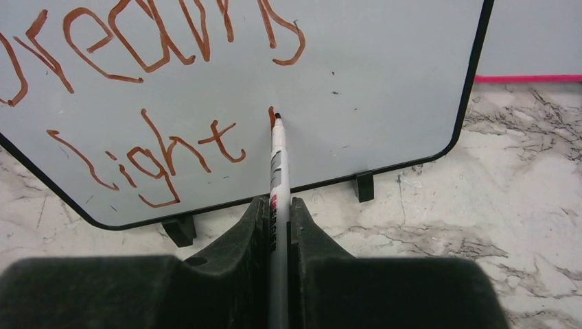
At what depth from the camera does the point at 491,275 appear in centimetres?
24.9

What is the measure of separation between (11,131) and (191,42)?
0.410 feet

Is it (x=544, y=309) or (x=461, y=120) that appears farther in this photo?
(x=544, y=309)

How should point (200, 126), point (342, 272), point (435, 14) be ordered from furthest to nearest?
point (200, 126) > point (435, 14) > point (342, 272)

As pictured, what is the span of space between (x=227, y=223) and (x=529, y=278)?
0.859 ft

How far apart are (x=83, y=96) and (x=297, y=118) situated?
4.98 inches

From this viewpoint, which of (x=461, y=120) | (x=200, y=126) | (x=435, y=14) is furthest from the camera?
(x=461, y=120)

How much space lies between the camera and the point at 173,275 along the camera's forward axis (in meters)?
0.03

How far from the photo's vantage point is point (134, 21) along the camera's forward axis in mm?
146

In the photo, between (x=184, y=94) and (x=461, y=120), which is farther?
(x=461, y=120)

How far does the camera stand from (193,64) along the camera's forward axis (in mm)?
164

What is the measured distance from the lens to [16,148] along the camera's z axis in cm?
18.4

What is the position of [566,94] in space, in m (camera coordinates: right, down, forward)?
(0.253, -0.066, 0.272)

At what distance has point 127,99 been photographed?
172 millimetres

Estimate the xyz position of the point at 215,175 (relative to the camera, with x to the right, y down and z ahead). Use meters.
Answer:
(-0.057, 0.006, 0.220)

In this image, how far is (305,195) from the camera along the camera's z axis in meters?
0.27

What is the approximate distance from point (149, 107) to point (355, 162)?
0.486 feet

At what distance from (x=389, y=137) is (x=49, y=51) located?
0.21 meters

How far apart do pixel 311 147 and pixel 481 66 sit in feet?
0.55

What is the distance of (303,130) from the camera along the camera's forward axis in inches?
8.01

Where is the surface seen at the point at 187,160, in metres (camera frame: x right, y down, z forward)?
(-0.074, -0.005, 0.208)

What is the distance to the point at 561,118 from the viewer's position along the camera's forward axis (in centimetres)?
26.8

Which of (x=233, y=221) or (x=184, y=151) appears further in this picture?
(x=233, y=221)
